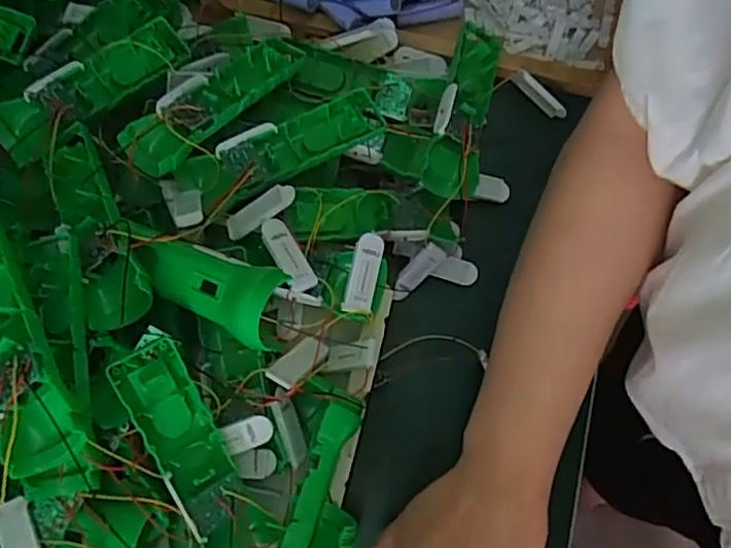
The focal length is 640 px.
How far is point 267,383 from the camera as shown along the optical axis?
1.387ft

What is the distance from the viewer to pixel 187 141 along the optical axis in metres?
0.438

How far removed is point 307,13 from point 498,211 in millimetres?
231

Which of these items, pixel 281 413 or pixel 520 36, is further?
pixel 520 36

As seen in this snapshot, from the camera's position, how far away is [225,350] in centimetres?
43.7

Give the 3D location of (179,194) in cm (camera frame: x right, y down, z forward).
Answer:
(-13.4, -5.8, 46.0)

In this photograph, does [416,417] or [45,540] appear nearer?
[45,540]

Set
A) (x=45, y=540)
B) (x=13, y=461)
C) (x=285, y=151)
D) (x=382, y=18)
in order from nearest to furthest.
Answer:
(x=13, y=461)
(x=45, y=540)
(x=285, y=151)
(x=382, y=18)

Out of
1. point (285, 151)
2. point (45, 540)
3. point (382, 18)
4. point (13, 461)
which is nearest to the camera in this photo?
point (13, 461)

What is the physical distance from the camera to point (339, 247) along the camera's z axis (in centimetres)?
47.0

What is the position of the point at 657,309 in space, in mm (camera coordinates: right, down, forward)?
(139, 17, 303)

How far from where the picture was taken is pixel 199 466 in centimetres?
39.5

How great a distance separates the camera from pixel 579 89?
0.551 metres

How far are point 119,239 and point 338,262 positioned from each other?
0.481 feet

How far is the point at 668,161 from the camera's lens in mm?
284

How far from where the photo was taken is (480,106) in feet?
1.668

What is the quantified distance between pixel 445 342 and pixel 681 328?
0.784 feet

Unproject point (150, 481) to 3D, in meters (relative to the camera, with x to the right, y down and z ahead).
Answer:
(-0.133, 0.129, 0.394)

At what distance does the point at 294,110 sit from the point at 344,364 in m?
0.213

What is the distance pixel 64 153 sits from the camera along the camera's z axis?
430 mm

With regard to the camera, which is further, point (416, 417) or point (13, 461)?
point (416, 417)

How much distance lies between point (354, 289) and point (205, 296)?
10.3 cm

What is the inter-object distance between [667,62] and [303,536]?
0.312 meters
